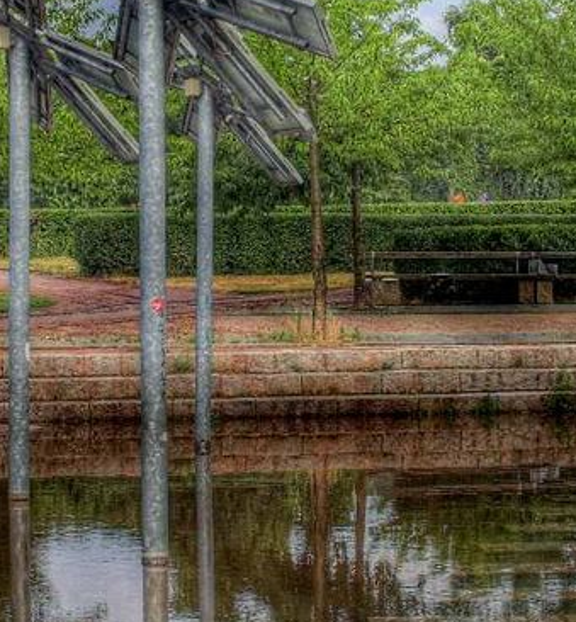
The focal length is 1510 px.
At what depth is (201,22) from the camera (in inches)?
323

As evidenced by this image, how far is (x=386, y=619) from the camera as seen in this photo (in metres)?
7.88

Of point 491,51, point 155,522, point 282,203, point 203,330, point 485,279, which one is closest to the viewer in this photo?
point 155,522

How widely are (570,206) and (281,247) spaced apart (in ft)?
24.1

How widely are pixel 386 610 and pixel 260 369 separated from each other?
887cm

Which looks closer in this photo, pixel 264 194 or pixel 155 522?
pixel 155 522

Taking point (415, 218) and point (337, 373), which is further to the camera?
point (415, 218)

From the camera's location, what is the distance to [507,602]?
27.2 feet

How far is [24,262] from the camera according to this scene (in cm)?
1065

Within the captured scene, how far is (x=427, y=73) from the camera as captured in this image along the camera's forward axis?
71.7 ft

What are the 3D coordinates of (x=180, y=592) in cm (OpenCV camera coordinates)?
(-60, 156, 841)

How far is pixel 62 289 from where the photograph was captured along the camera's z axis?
31131 mm

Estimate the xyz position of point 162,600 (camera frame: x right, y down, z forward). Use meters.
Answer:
(-0.59, 1.36, 7.11)

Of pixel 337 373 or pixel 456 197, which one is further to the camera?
pixel 456 197

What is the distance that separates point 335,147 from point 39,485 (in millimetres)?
11467

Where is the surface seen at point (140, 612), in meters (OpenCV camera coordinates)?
(-0.78, 1.60, 8.01)

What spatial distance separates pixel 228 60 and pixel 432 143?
1808 centimetres

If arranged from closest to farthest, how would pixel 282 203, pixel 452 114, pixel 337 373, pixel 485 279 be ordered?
1. pixel 337 373
2. pixel 452 114
3. pixel 485 279
4. pixel 282 203

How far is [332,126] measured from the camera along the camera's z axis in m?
22.1

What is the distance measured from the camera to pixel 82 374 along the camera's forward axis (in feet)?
54.4

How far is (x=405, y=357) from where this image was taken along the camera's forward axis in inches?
676

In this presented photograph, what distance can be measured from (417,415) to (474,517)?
19.6ft

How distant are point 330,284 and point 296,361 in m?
15.8
